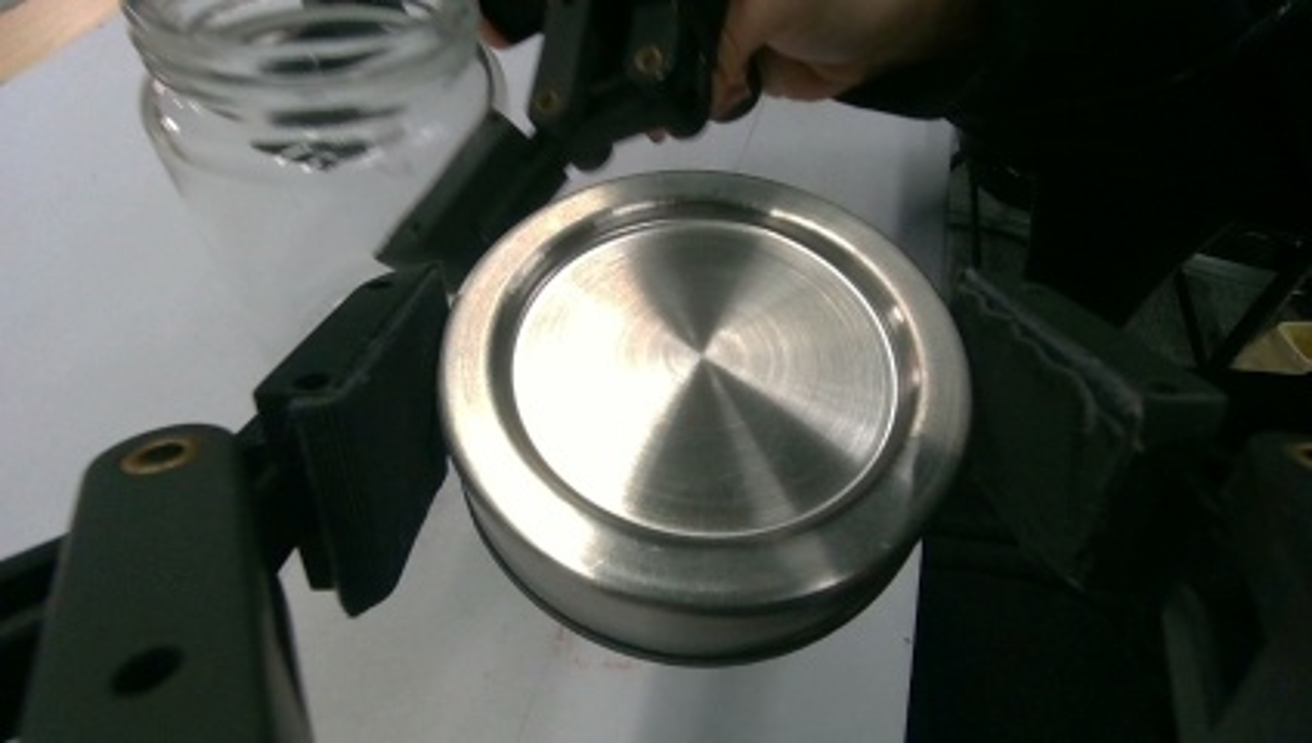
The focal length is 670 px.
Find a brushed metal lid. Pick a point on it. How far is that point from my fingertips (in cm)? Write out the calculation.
Where the fingertips would meet: pixel (685, 342), depth ≈ 10.8 cm
Brushed metal lid: pixel (707, 397), depth ≈ 8.3 cm
Ahead = object depth − fingertip depth = 8.3 − 10.8 = -2.5 cm
Right of the fingertips ≈ 0.2 cm
Down from the fingertips ≈ 0.8 cm
Total distance = √(ahead² + right² + down²) = √((-2.5)² + 0.2² + 0.8²) = 2.6 cm
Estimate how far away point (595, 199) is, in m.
0.099
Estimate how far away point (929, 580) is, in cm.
22.7
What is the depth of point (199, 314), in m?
0.279
